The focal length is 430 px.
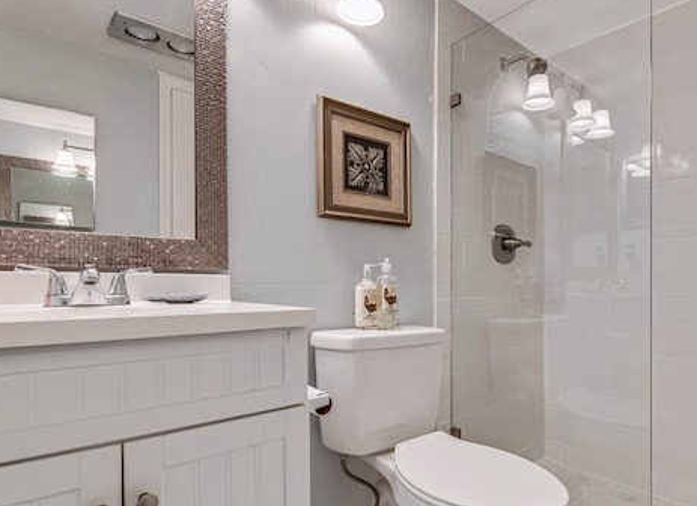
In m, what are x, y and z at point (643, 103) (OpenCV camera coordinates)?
(0.97, -0.48, 1.39)

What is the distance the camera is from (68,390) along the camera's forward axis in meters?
0.59

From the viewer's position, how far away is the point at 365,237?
1500mm

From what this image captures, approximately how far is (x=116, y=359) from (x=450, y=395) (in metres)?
1.38

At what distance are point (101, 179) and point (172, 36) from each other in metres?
0.42

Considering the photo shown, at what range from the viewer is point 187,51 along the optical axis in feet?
3.91

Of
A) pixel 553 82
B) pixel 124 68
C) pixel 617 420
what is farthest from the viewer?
pixel 553 82

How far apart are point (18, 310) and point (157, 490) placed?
46cm

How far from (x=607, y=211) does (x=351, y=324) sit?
98cm

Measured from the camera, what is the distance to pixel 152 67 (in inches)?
45.6

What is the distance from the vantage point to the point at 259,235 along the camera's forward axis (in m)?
1.27

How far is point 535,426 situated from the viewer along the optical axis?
5.50 feet

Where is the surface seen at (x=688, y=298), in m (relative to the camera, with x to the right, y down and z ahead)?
(1.38, 0.19, 1.64)

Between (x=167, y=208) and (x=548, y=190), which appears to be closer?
(x=167, y=208)

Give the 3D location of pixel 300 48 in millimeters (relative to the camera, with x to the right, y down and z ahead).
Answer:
(-141, -617, 1395)

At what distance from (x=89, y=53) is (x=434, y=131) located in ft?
3.76

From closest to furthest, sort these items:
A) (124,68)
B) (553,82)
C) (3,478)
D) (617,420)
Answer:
(3,478) → (124,68) → (617,420) → (553,82)

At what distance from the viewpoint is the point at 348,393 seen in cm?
121

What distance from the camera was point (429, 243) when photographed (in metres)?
1.69

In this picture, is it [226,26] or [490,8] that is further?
[490,8]

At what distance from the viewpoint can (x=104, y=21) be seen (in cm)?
112

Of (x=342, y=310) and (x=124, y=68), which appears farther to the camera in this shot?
(x=342, y=310)

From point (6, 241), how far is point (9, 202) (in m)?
0.09
